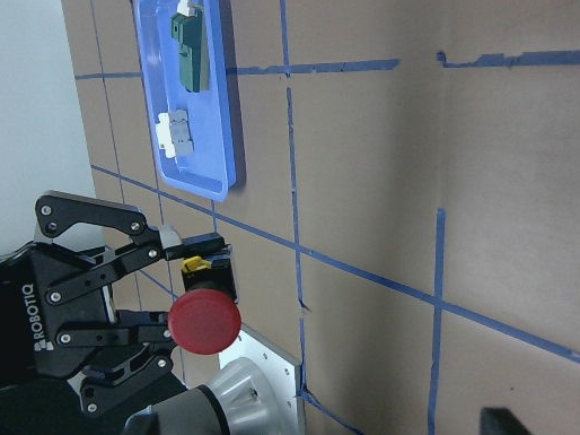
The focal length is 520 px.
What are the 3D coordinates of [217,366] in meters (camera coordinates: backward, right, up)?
(-1.053, -0.148, -0.302)

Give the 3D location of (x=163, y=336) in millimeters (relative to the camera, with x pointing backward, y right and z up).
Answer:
(-314, -77, -72)

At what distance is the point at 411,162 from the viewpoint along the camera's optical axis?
1.766 feet

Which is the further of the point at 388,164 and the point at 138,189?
the point at 138,189

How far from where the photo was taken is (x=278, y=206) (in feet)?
2.464

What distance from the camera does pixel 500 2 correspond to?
0.430m

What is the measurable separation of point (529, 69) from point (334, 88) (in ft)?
0.762

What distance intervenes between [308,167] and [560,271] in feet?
1.084

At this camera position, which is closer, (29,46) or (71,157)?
(29,46)

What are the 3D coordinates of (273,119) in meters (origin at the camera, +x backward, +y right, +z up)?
(-0.712, -0.022, 0.132)

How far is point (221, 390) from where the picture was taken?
849 mm

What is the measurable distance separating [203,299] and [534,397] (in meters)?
0.360

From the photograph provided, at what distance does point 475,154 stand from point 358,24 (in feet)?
0.624

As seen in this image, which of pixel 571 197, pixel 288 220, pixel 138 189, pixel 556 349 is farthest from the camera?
pixel 138 189

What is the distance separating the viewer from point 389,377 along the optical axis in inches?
25.00

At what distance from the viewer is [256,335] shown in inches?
34.78

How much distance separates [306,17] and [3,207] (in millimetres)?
1407

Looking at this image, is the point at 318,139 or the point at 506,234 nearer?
the point at 506,234

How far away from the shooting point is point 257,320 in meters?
0.878

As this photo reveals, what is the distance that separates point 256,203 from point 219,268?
0.494 m

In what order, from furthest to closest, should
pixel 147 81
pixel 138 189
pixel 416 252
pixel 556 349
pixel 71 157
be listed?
pixel 71 157
pixel 138 189
pixel 147 81
pixel 416 252
pixel 556 349

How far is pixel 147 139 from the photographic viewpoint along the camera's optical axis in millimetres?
1090

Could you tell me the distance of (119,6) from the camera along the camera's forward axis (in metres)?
1.056
